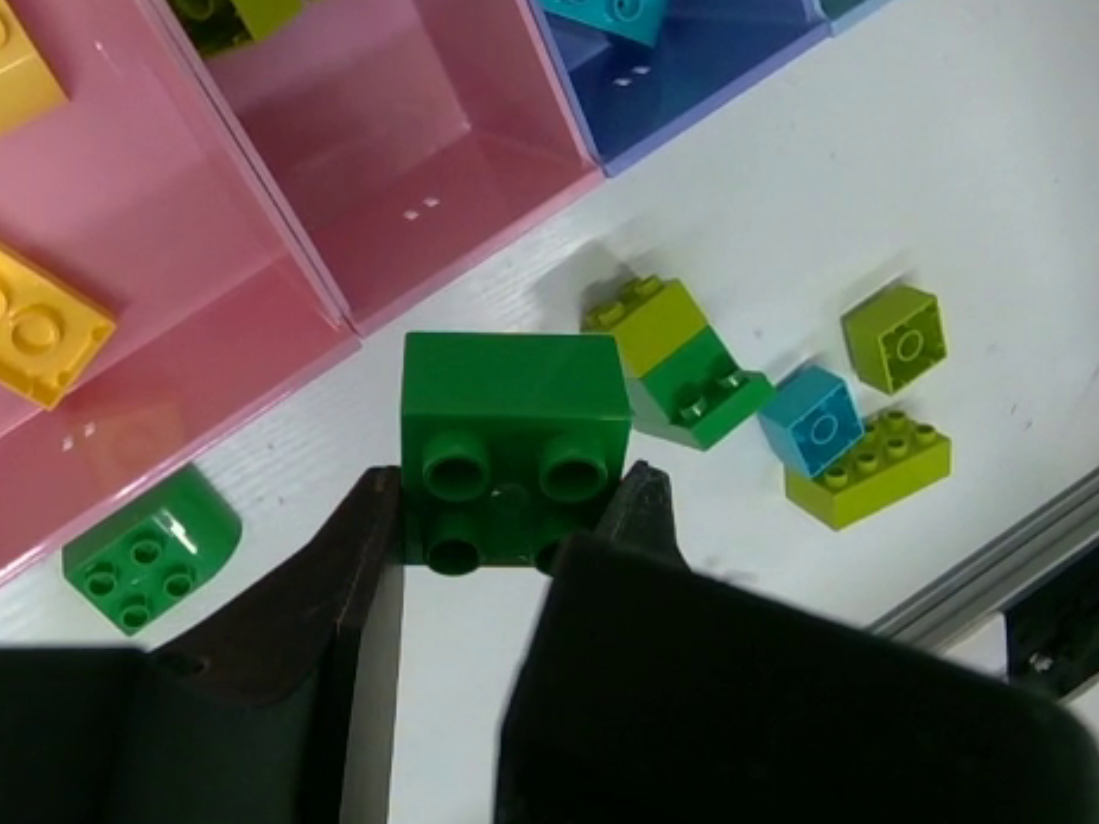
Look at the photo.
If the gripper fingers can only open to 0.017 metres, is the curved green brick @ x=893, y=333 too wide to fit between them? Answer: yes
the spot where the dark green lego @ x=513, y=419 is: what camera-relative move (left/right, up/down, forward/back) gets the cyan lego @ x=812, y=423 there? Answer: 0.134 metres to the left, 0.009 metres up and 0.247 metres back
Against the curved green brick @ x=893, y=333, is the dark green lego @ x=513, y=419 positioned right or left in this shot? Answer: left
If the robot picked up the dark green lego @ x=513, y=419 and carried it to the curved green brick @ x=893, y=333, would that object end up farther from the camera or closer to it than where it started? Answer: farther
Would the robot find the cyan lego @ x=812, y=423 too wide for its fingers, which open to 0.05 metres? Answer: no
In the robot's view, is the dark green lego @ x=513, y=419 wider than 0.01 metres? Answer: yes
